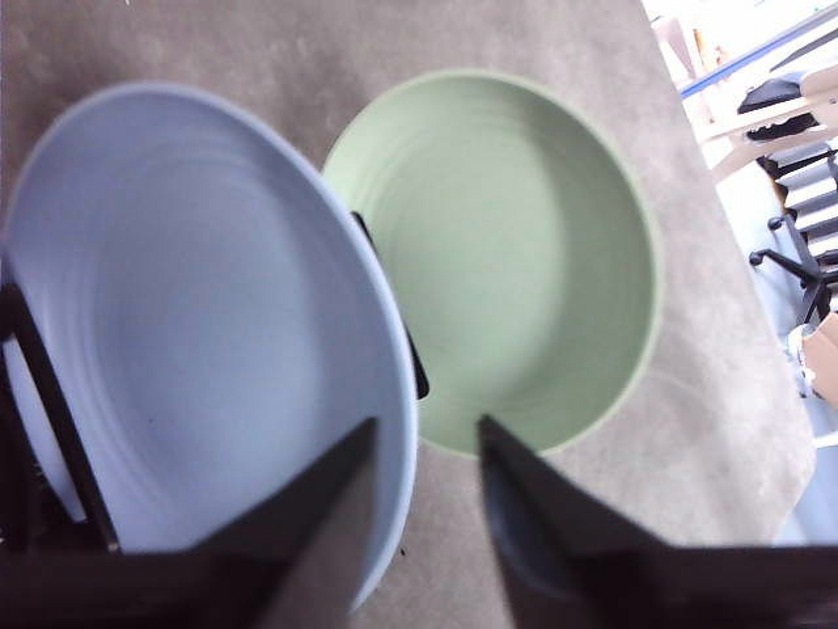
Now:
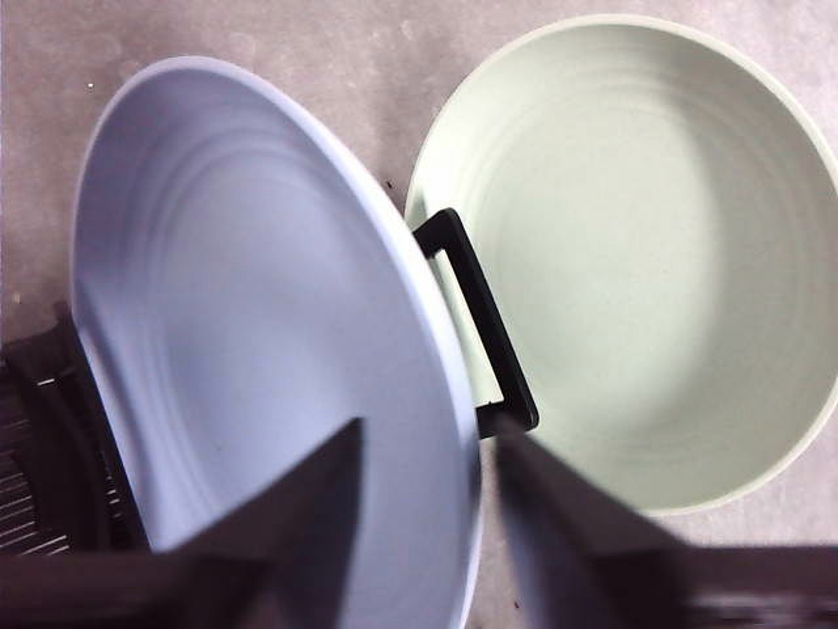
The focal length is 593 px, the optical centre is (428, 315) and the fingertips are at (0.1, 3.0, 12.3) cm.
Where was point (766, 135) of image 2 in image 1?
[597, 171]
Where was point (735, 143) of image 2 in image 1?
[576, 175]
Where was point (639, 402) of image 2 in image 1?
[506, 373]
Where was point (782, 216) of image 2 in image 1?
[608, 232]
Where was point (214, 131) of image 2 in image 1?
[174, 141]
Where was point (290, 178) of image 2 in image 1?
[249, 187]
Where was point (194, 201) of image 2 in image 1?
[146, 197]
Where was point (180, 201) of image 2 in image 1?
[132, 196]
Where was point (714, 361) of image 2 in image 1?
[561, 339]
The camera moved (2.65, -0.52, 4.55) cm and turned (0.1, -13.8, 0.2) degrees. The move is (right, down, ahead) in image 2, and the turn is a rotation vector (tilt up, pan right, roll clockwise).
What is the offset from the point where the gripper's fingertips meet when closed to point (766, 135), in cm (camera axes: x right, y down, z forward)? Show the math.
In image 1: (597, 171)
Lens distortion: small
Corrected for the turn = (597, 171) rotated by (-0.1, 13.8, -0.2) degrees = (766, 156)
Disparity in y = 156 - 135 = 21 px
Pixels from centre = 156 - 315 = -159 px
Depth = (focal length * move down - pixels from centre * move ahead) / disparity = (593 * (-0.52) - (-159) * 4.55) / 21 = (-308.36 - (-723.45)) / 21 = 415.09 / 21 = 19.8 cm
Right of the camera = (x - centre x) * depth / focal length = (766 - 428) * 19.8 / 593 = 11.3 cm
Down from the camera = (y - centre y) * depth / focal length = (135 - 315) * 19.8 / 593 = -6.0 cm
Offset = (right, down, depth) - fingertips = (11.3, -6.0, 19.8) - (0.1, 3.0, 12.3) = (11.2, -9.0, 7.5) cm
Between the fingers? no
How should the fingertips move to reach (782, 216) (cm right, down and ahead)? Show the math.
In image 1: (608, 232)
Lens distortion: small
Corrected for the turn = (608, 232) rotated by (-0.1, 13.8, -0.2) degrees = (779, 223)
Disparity in y = 223 - 216 = 7 px, too small to triangulate
Depth: about 21.2 cm
Right of the camera: about 12.5 cm
Down from the camera: about -3.5 cm
Offset = (right, down, depth) - fingertips = (12.5, -3.5, 21.2) - (0.1, 3.0, 12.3) = (12.4, -6.5, 8.9) cm
Between the fingers? no
